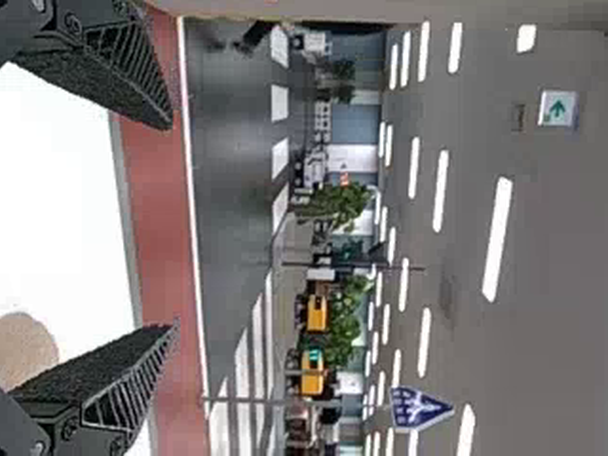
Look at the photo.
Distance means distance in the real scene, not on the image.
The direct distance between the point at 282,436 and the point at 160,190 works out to 699 centimetres.
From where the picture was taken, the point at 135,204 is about 228 centimetres away.
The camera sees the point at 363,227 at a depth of 1313 centimetres.
